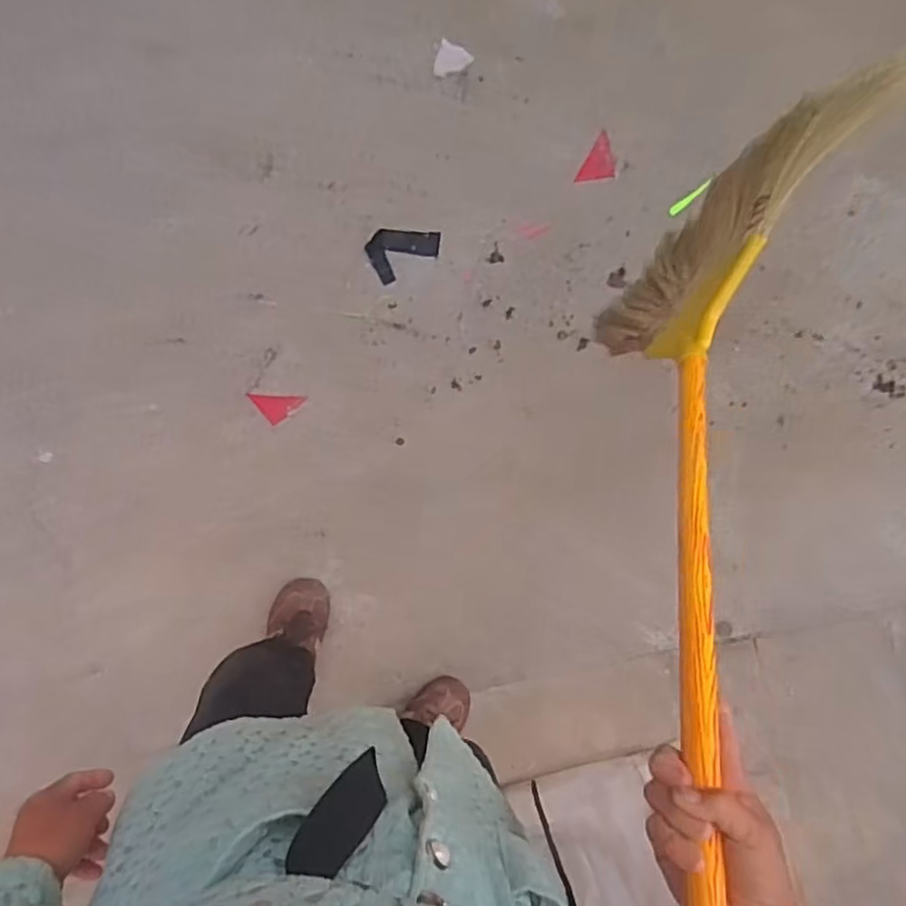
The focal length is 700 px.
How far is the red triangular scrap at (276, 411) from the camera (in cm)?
118.2
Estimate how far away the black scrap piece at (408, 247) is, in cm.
119.1
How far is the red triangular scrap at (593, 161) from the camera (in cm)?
123.1
